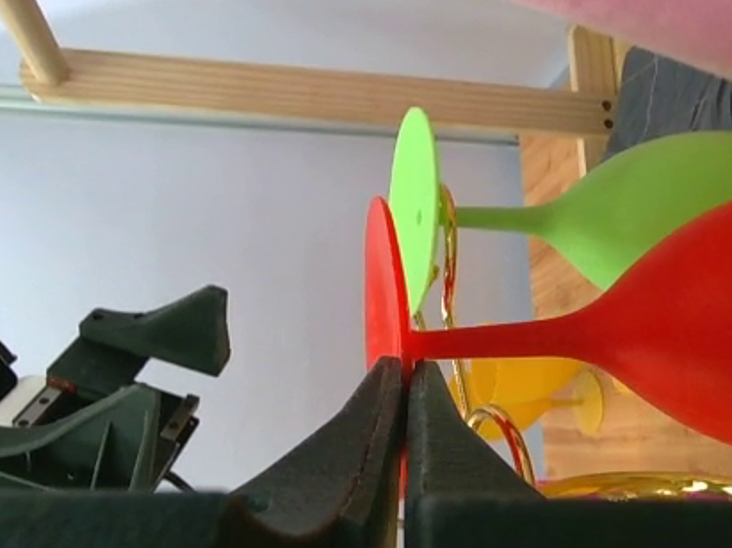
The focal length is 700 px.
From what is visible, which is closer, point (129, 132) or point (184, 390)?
point (184, 390)

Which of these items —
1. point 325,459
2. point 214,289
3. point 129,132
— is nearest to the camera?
point 325,459

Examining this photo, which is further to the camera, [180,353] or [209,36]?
[209,36]

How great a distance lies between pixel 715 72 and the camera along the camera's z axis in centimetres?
23.8

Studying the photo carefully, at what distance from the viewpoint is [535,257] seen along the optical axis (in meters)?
0.976

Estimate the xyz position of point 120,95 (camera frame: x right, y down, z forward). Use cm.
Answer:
(-21.1, -15.5, 62.6)

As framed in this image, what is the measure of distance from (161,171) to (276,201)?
162 millimetres

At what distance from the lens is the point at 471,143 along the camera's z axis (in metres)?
1.093

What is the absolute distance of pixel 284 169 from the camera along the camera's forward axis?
1.033 metres

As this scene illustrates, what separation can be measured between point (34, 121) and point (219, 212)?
0.271m

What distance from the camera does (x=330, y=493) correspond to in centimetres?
7.9

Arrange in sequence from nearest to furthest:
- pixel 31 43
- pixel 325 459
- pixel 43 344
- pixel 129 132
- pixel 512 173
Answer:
pixel 325 459, pixel 31 43, pixel 43 344, pixel 129 132, pixel 512 173

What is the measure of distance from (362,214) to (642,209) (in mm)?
810

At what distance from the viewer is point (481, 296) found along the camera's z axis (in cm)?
104.1

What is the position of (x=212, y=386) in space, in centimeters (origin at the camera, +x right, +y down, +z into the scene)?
(-20.2, 15.2, 94.9)

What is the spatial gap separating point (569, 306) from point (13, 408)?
63.5 cm

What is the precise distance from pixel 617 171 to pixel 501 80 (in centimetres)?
72.5

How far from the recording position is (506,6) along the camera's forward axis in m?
0.775

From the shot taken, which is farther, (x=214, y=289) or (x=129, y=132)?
(x=129, y=132)

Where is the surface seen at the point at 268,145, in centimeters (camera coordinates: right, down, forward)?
(-14.0, -18.8, 103.7)

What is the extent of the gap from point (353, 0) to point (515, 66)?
24.5 cm

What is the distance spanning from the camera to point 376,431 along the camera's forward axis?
10.1 centimetres

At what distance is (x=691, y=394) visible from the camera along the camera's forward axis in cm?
15.5
